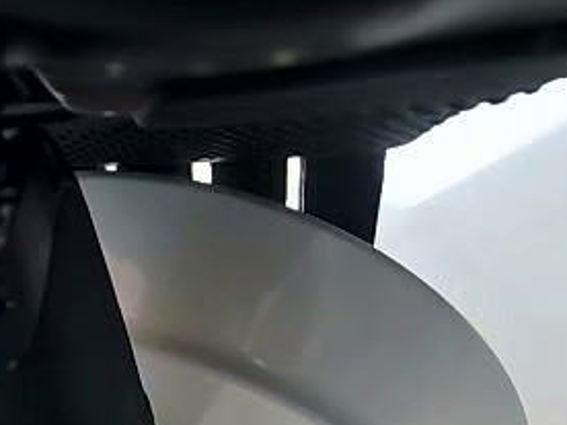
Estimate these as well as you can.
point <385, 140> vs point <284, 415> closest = point <385, 140>
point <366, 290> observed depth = 12.8 cm
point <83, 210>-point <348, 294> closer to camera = point <83, 210>
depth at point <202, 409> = 11.7 cm
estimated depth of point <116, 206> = 12.3 cm
